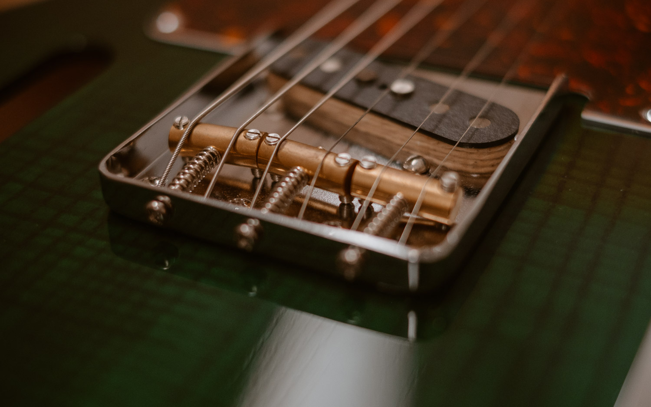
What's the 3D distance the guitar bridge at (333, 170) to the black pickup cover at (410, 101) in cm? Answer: about 4.4 cm
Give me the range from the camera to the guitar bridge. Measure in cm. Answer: about 19.7 cm
